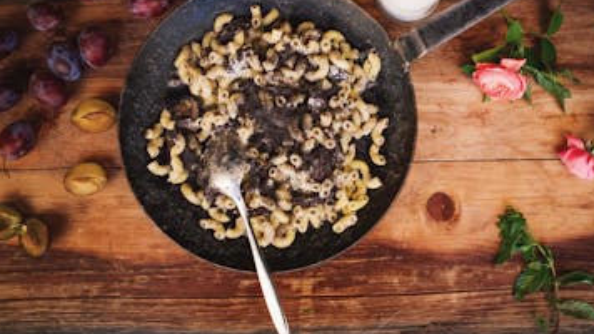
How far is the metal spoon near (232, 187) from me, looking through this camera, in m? about 0.735 m
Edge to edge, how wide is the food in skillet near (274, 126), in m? about 0.216 m
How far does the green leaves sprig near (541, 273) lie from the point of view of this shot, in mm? about 773 mm
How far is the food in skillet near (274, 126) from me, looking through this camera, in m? about 0.760 m
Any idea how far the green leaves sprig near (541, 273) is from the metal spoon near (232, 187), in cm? about 29.7 cm
